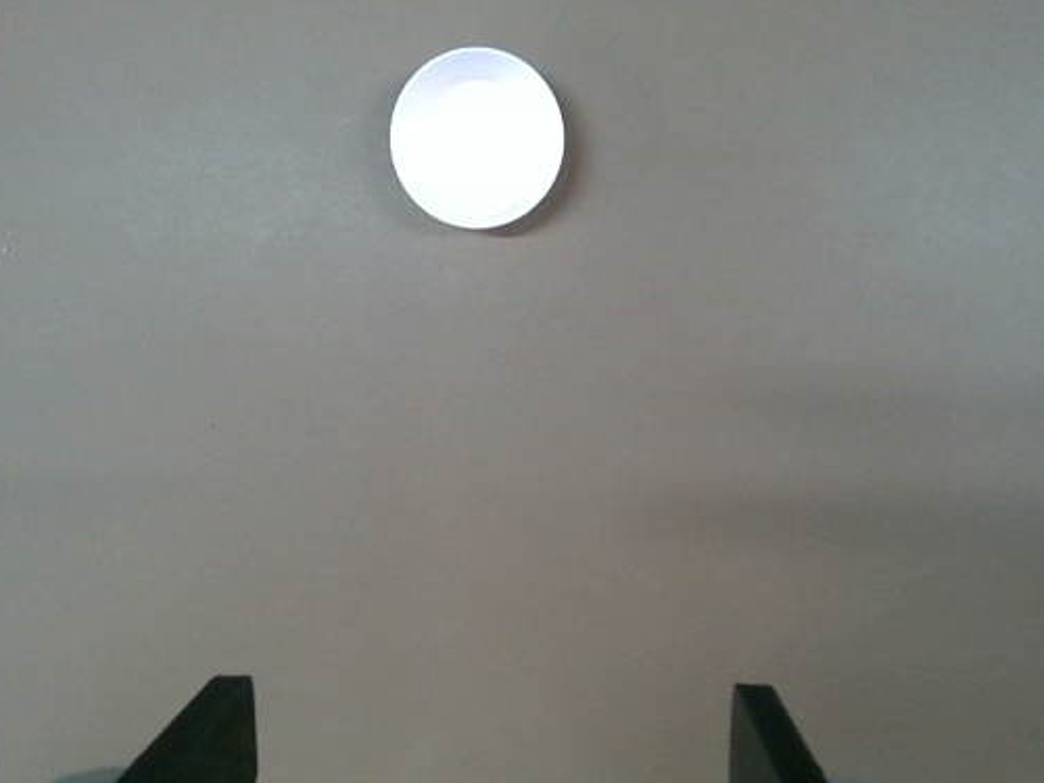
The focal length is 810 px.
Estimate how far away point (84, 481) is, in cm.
64.4
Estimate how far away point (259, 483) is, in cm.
63.8
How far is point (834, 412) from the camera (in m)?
0.612
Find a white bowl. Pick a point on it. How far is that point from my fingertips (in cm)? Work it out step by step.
Where the fingertips would meet: pixel (494, 730), depth ~ 16.4 cm
White bowl: pixel (477, 124), depth ~ 57.9 cm
Forward = object depth - fingertip depth = 57.9 - 16.4 = 41.5 cm
Right of the fingertips ~ -3.9 cm
Down from the fingertips ~ -27.8 cm
Straight-line distance = sqrt(forward**2 + right**2 + down**2) = sqrt(41.5**2 + (-3.9)**2 + (-27.8)**2) = 50.1 cm
